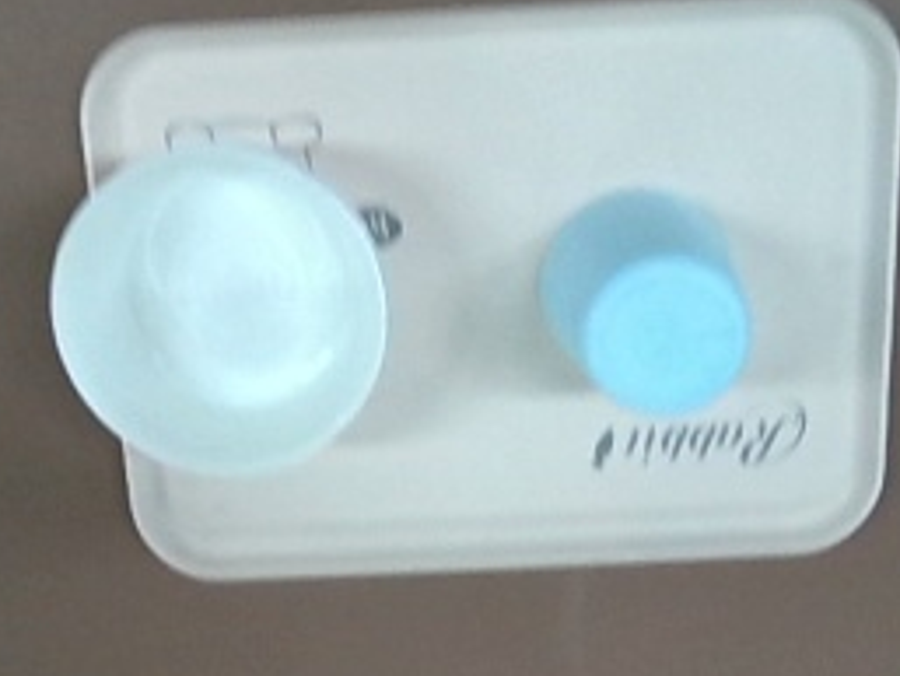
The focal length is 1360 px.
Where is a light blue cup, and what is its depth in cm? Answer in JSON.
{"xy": [646, 302], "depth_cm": 43.7}
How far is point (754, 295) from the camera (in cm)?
53.1
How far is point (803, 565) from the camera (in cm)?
56.7
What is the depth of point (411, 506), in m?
0.561
